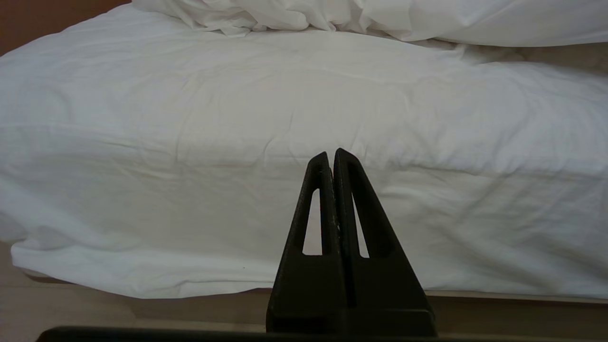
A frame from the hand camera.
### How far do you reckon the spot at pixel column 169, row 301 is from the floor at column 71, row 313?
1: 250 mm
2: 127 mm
1

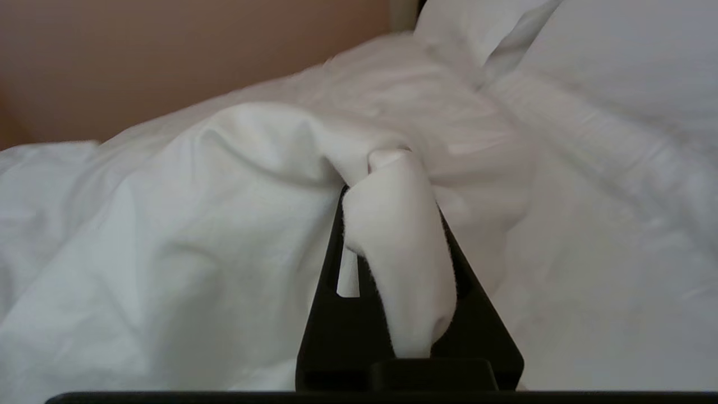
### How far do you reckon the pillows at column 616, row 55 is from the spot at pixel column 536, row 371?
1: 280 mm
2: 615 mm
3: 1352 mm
2

